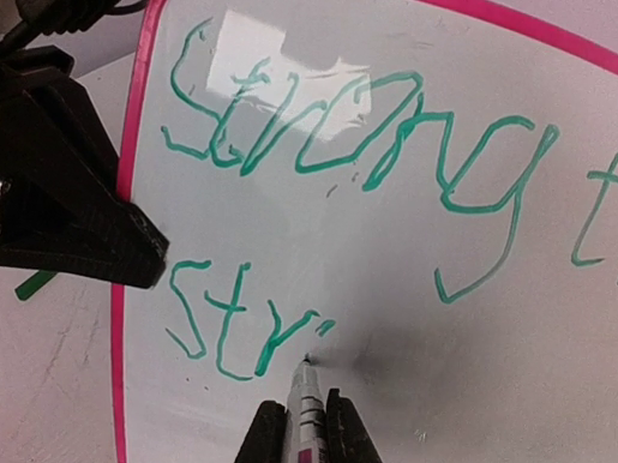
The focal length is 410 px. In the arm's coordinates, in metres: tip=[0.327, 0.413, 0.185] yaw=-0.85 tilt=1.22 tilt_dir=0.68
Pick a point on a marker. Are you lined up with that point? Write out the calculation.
Marker: at (312, 461)
Going straight down, the gripper lands at: (312, 416)
Offset right in the picture ≈ -0.003 m
Offset up in the picture ≈ -0.016 m
Picture right, in the arm's axes = (cos(yaw), sin(yaw)) = (cos(-0.85), sin(-0.85)) = (0.660, -0.751)
Picture up, in the arm's axes = (-sin(yaw), cos(yaw)) = (0.751, 0.660)
Move = offset right · picture right + offset up · picture up = -0.003 · (0.660, -0.751) + (-0.016) · (0.751, 0.660) = (-0.014, -0.008) m
Target = tip + move = (0.327, 0.413) + (-0.014, -0.008) = (0.313, 0.405) m
Length of the move = √((-0.014)² + (-0.008)²) = 0.016 m
Lined up (within 0.02 m)? 0.016 < 0.02, so yes
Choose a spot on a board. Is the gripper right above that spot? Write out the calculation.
Board: at (468, 401)
Going straight down, the gripper lands at: (312, 416)
Offset right in the picture ≈ 0.060 m
Offset up in the picture ≈ 0.010 m
Picture right, in the arm's axes = (cos(yaw), sin(yaw)) = (cos(-0.85), sin(-0.85)) = (0.660, -0.751)
Picture up, in the arm's axes = (-sin(yaw), cos(yaw)) = (0.751, 0.660)
Move = offset right · picture right + offset up · picture up = 0.060 · (0.660, -0.751) + 0.010 · (0.751, 0.660) = (0.047, -0.038) m
Target = tip + move = (0.327, 0.413) + (0.047, -0.038) = (0.374, 0.375) m
Length of the move = √(0.047² + (-0.038)²) = 0.060 m
Lined up (within 0.02 m)? 0.060 ≥ 0.02, so no
